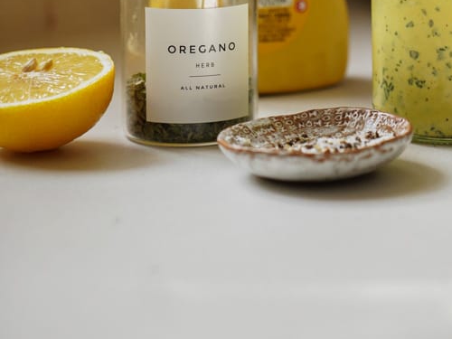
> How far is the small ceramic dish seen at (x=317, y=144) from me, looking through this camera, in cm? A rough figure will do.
approximately 75 centimeters
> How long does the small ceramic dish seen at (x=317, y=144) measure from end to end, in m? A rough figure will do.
approximately 0.07 meters
